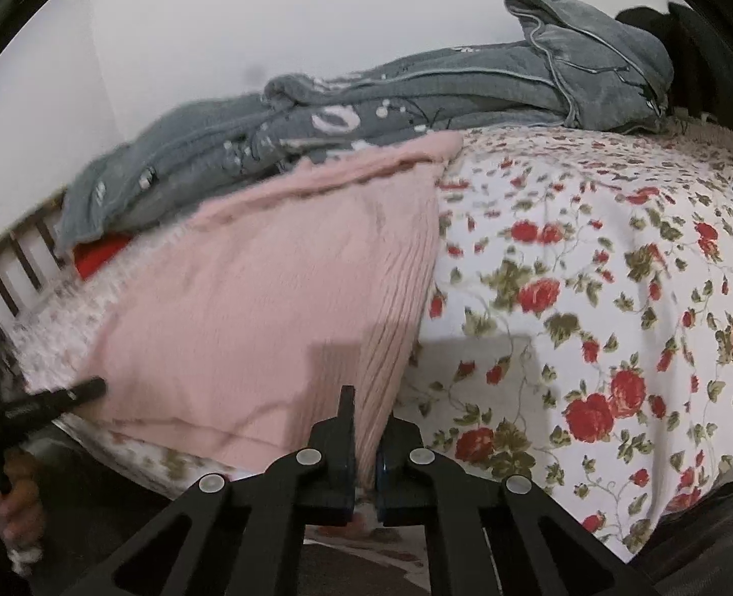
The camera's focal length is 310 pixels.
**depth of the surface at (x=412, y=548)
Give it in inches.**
Somewhere near 3.5in.

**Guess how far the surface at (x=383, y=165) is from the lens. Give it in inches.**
Depth: 12.7in.

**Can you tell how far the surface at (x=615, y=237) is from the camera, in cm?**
Depth: 12.6cm.

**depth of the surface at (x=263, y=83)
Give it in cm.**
Depth: 78.6cm.

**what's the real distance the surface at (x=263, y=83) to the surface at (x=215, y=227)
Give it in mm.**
It's about 742mm.

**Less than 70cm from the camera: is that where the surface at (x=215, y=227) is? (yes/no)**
yes

